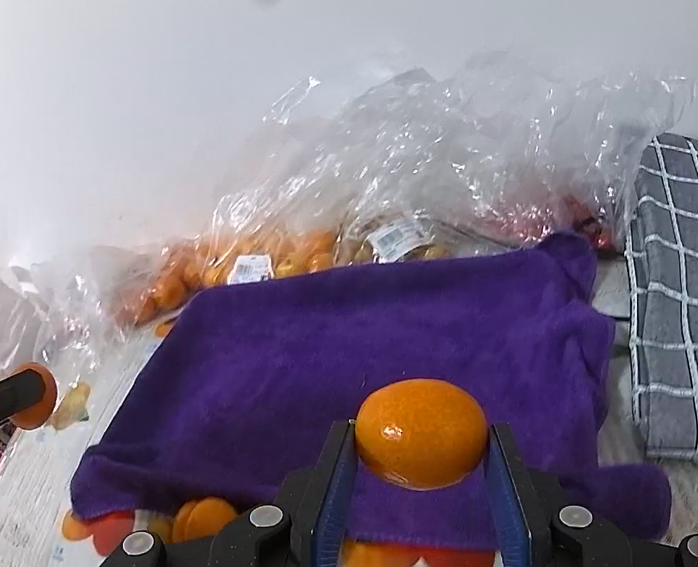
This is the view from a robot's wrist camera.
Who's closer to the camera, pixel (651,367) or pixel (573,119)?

pixel (651,367)

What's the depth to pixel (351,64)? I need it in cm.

42.7

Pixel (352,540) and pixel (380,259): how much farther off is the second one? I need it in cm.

18.6

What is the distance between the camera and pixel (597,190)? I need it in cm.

29.7

